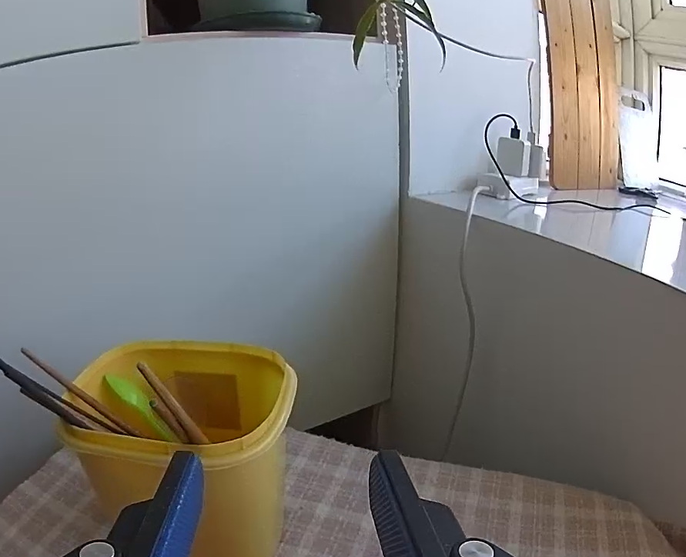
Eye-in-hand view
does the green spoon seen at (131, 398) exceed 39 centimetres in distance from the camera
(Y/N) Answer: N
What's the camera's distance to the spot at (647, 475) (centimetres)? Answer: 35.7 centimetres
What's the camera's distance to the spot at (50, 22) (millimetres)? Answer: 333 millimetres
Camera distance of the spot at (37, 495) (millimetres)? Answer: 326 millimetres
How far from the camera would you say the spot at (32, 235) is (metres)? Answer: 0.385 metres
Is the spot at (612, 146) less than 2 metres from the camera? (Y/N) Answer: Y
